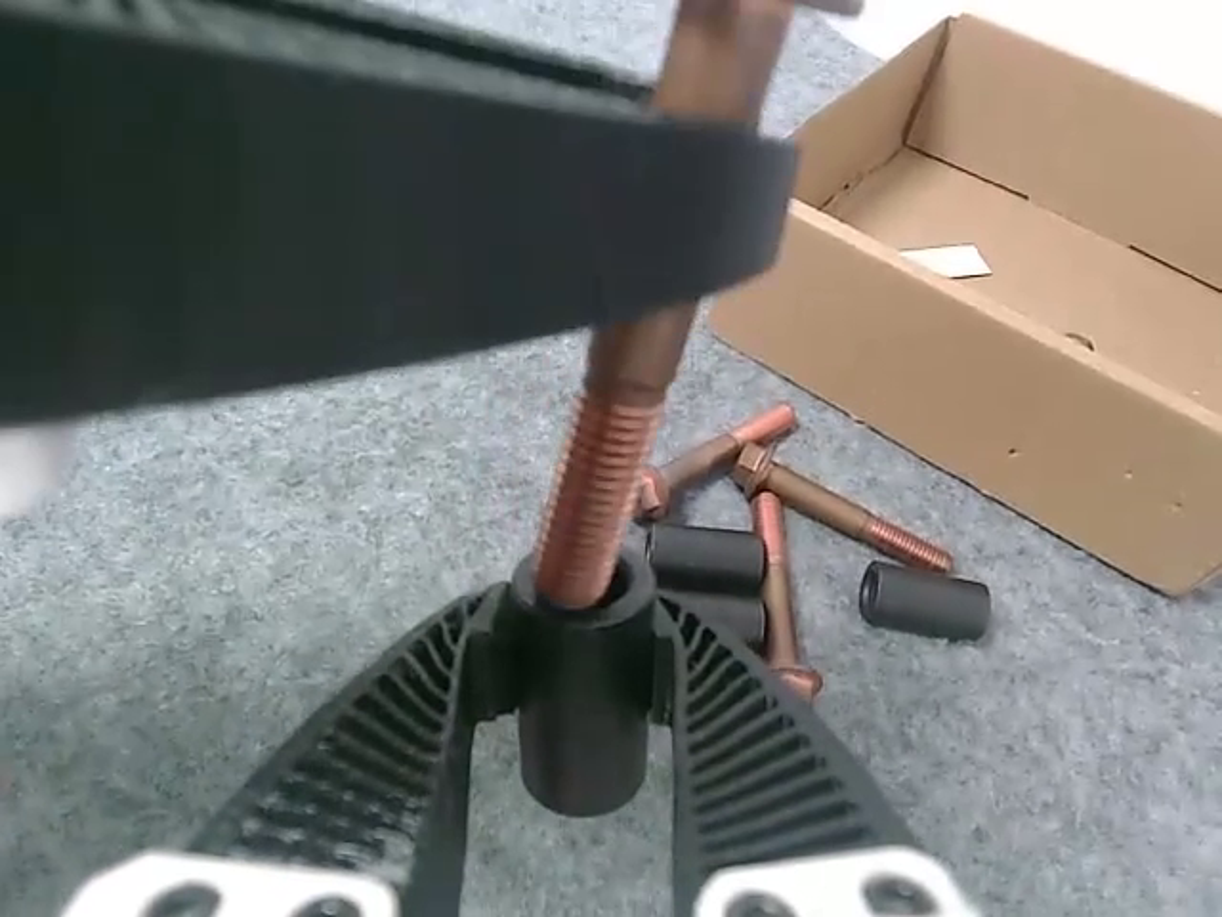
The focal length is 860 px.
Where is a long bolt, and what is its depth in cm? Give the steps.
Location: (757, 472)
Opposite edges: (737, 460), (924, 568)
Size in pixels = sqrt((924 - 737)**2 + (568 - 460)**2) = 216 px
True size ~ 7.0 cm
Distance = focal length * true size / size in pixels = 860 * 7.0 / 216 = 27.9 cm
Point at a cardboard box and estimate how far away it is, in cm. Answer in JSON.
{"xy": [1054, 381], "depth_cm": 25.9}
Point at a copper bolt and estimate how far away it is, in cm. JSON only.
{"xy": [778, 619], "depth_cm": 25.6}
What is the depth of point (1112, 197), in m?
0.393
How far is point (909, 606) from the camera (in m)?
0.261
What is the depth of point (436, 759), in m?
0.091
